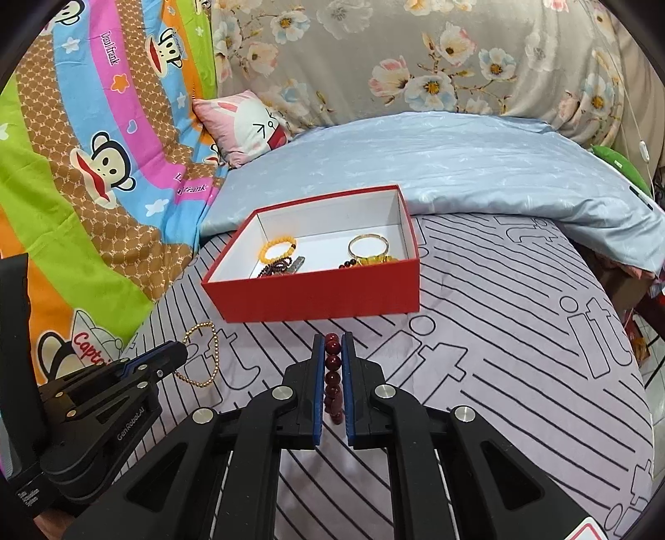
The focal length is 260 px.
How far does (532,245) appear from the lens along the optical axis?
275mm

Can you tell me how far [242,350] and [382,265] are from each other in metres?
0.174

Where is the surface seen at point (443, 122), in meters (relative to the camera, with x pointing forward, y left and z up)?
(0.783, -0.417, 0.597)

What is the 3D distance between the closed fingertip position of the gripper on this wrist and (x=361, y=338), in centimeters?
11.7

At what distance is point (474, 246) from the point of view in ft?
0.996

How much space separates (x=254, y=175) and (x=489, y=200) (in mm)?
605

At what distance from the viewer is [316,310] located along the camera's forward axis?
0.262m

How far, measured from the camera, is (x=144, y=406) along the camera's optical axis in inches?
3.59

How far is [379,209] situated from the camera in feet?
1.222

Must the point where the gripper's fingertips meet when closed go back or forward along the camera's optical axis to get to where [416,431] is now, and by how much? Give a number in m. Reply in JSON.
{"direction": "back", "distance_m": 0.074}

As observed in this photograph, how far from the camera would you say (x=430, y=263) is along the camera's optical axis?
29.9 cm

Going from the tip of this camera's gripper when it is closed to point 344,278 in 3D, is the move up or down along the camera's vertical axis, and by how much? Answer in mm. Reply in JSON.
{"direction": "up", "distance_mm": 38}

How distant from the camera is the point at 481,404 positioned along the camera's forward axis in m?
0.162

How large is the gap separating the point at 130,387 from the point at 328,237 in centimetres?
34.0

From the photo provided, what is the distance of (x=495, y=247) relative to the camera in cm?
29.3

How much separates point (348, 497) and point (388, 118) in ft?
3.775

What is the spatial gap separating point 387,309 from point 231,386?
176mm

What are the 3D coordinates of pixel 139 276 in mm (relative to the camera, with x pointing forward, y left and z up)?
(412, 392, 5)

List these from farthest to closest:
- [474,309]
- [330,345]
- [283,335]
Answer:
[283,335] > [474,309] > [330,345]

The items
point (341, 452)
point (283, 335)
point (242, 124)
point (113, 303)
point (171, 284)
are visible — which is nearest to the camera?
point (341, 452)

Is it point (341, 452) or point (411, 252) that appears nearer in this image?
point (341, 452)

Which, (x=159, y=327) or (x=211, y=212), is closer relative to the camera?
(x=159, y=327)

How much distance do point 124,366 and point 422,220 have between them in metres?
0.405

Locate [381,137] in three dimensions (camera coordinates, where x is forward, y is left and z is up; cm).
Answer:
(75.3, -15.8, 47.2)

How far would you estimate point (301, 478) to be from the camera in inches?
6.01

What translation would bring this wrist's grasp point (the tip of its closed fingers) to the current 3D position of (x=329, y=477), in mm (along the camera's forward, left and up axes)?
(21, 5, -110)

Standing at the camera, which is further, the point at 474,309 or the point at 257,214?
the point at 257,214
